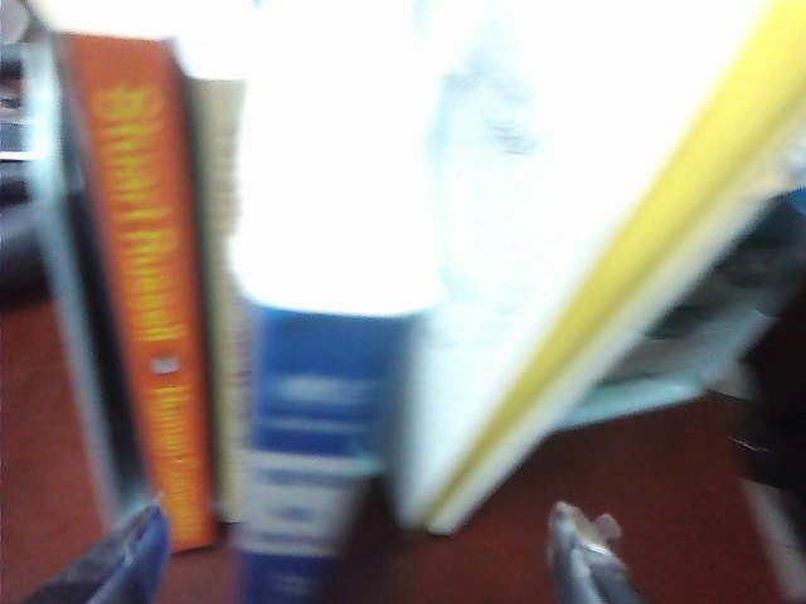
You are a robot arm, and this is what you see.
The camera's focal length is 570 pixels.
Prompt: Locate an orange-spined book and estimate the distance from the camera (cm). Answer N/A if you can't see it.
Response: 145,290, 15.2 centimetres

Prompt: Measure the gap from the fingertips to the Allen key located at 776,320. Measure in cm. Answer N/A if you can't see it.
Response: N/A

